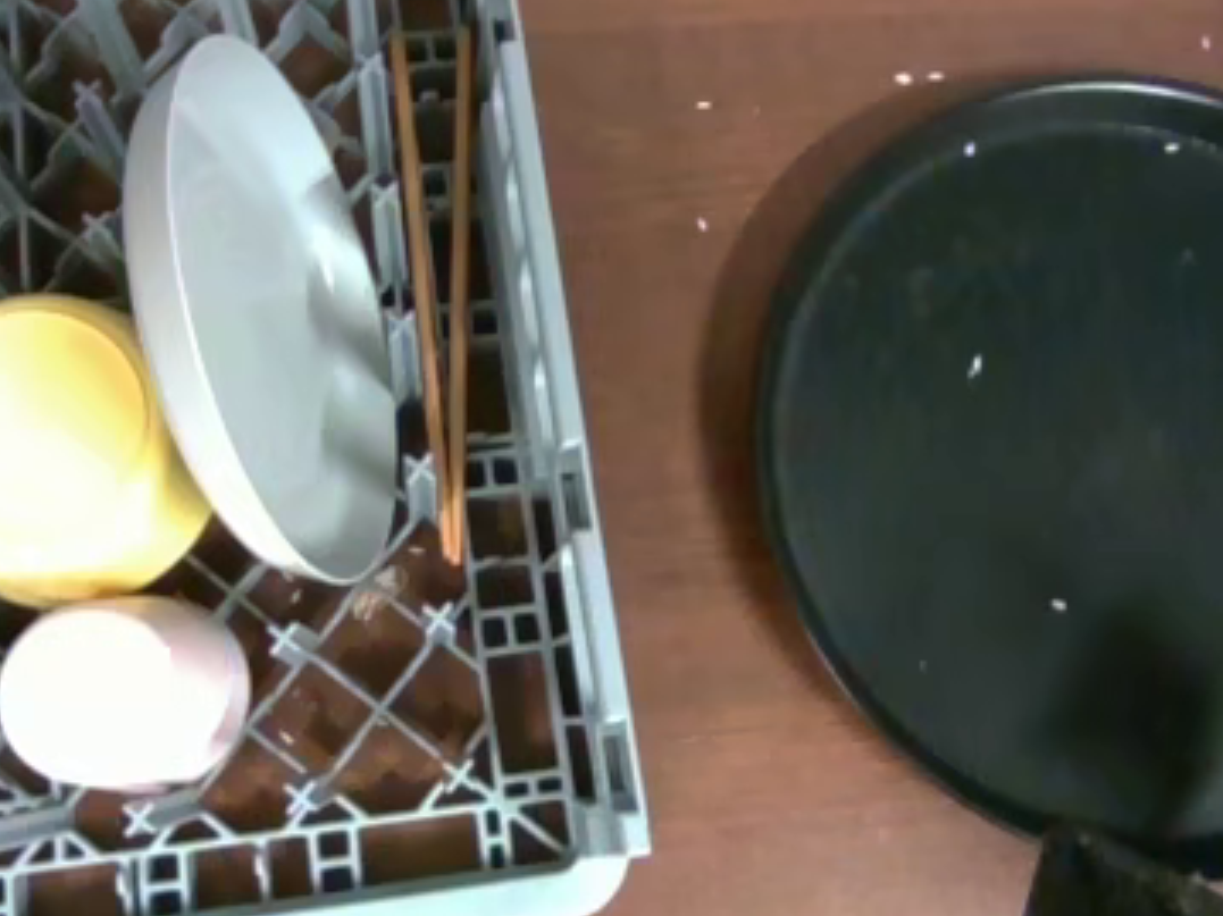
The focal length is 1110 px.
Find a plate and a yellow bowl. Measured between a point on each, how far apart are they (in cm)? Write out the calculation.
Plate: at (264, 308), depth ≈ 39.4 cm
Yellow bowl: at (39, 447), depth ≈ 37.8 cm
Gap across the image ≈ 8.9 cm
Depth gap = 39.4 - 37.8 = 1.6 cm
Total distance = √(gap across the image² + depth gap²) = √(8.9² + 1.6²) = 9.0 cm
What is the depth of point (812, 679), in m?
0.477
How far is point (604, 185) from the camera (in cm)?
51.9
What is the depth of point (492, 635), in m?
0.465
